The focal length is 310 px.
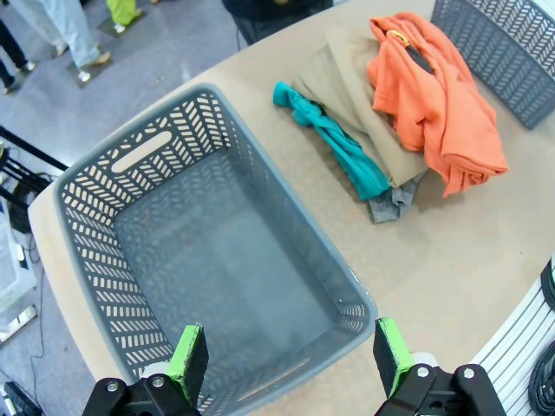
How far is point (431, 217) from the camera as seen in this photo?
393 millimetres

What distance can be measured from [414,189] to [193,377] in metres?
0.36

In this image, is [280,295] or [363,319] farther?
[280,295]

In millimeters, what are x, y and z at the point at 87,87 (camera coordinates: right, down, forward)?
(-1230, -855, 1581)

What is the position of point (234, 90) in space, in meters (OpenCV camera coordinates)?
(-0.074, -0.208, 0.456)

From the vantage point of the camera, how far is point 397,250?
1.260 feet

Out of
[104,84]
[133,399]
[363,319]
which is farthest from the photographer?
[104,84]

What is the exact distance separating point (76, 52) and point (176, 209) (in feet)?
5.77

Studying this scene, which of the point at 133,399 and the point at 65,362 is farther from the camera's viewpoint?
the point at 65,362

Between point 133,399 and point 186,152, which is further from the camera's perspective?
point 186,152

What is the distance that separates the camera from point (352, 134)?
366mm

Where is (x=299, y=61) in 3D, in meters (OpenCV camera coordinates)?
(0.028, -0.264, 0.466)

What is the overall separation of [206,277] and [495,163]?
1.218ft

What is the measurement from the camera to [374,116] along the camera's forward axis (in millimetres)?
328

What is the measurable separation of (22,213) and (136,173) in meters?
1.58

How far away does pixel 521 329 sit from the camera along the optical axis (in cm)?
47.3

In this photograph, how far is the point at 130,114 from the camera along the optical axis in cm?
149.6

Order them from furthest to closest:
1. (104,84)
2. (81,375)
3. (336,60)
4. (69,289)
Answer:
(104,84) > (81,375) > (69,289) > (336,60)

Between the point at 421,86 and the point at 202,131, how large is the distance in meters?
0.26

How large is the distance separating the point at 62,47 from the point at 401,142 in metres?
2.56

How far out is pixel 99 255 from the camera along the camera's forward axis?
0.32 meters

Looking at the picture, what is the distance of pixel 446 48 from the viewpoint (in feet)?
1.08

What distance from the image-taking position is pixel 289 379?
243 mm
